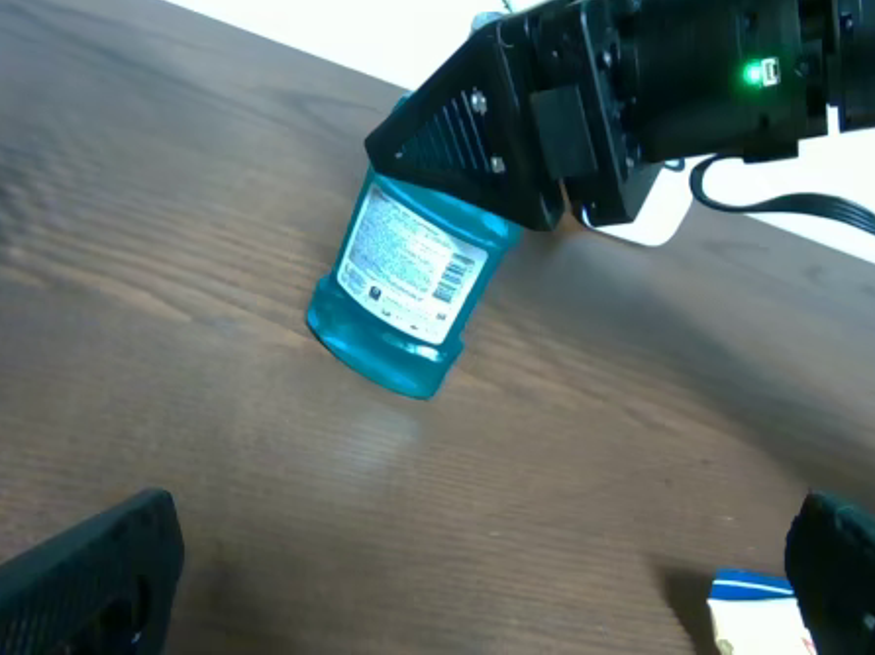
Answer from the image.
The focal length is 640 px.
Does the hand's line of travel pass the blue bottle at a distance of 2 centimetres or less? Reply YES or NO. NO
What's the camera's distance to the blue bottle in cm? 27.0
